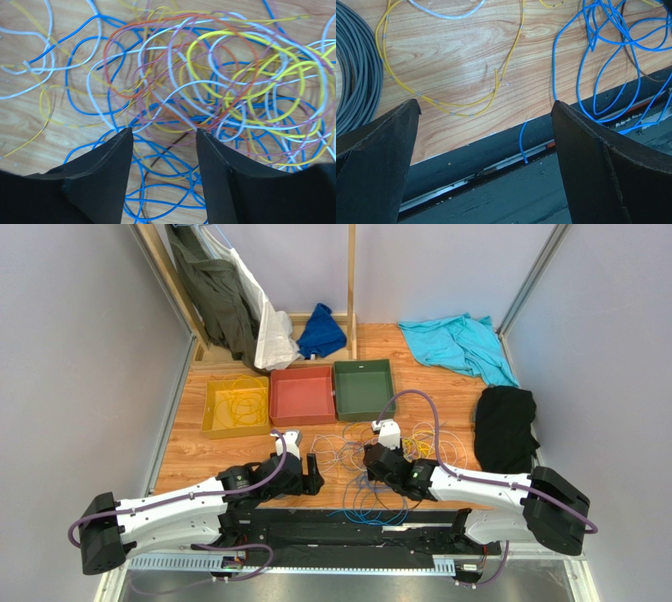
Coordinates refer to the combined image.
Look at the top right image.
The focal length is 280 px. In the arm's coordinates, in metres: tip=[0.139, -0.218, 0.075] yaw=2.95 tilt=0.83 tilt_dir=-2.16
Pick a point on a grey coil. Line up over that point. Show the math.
Grey coil: pixel (362, 59)
Going straight down, the gripper lands at: (450, 89)
Offset right in the image ~ -0.060 m
Offset up in the image ~ 0.024 m
Image right, in the arm's axes = (cos(yaw), sin(yaw)) = (cos(2.95), sin(2.95)) = (-0.982, 0.190)
Image up, in the arm's axes = (-sin(yaw), cos(yaw)) = (-0.190, -0.982)
Move = offset right * image right + offset up * image up = -0.060 * (-0.982, 0.190) + 0.024 * (-0.190, -0.982) = (0.054, -0.035) m
Goal = tip + move = (0.139, -0.218) + (0.054, -0.035) = (0.193, -0.253) m
Distance to move = sqrt(0.054**2 + (-0.035)**2) = 0.064 m
Lined up already (within 0.02 m)? 0.064 >= 0.02, so no
